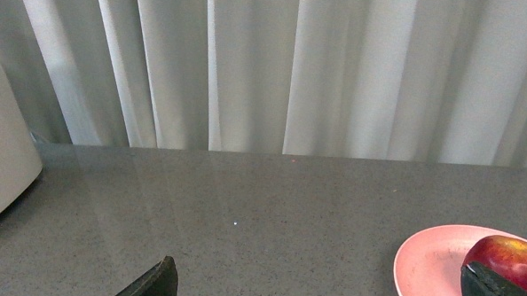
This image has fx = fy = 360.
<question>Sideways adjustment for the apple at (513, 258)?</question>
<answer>Probably 8.8 inches to the right.</answer>
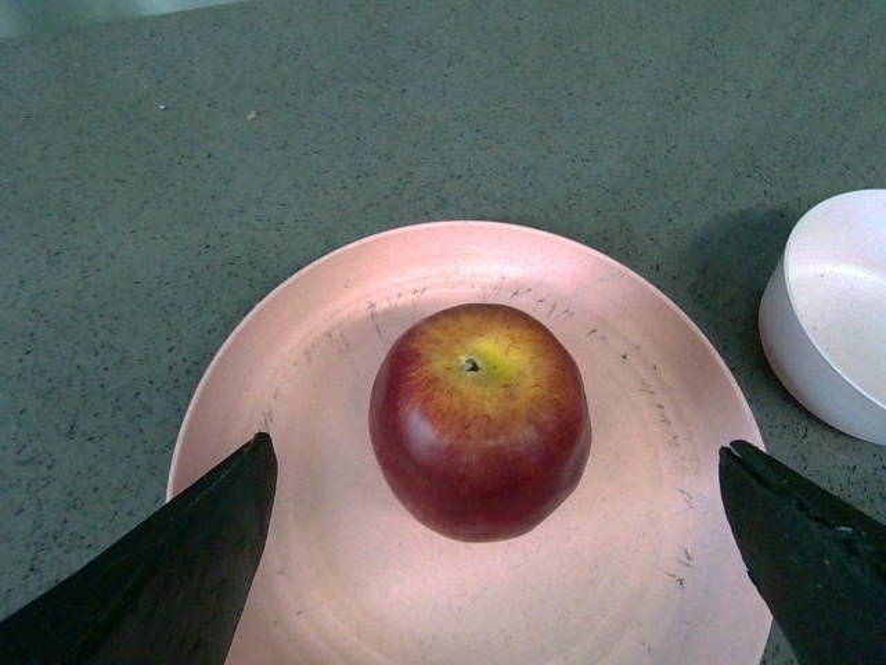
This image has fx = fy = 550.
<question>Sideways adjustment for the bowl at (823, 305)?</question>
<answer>Probably 7.0 inches to the right.</answer>
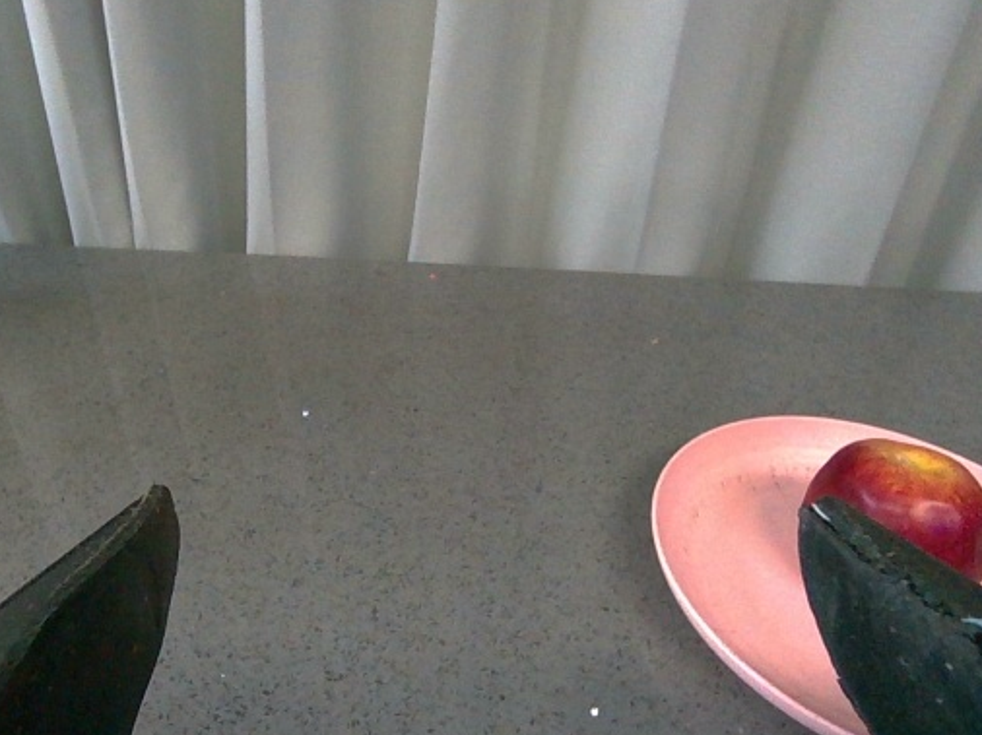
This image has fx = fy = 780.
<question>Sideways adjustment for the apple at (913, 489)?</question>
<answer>Probably 8.8 inches to the right.</answer>
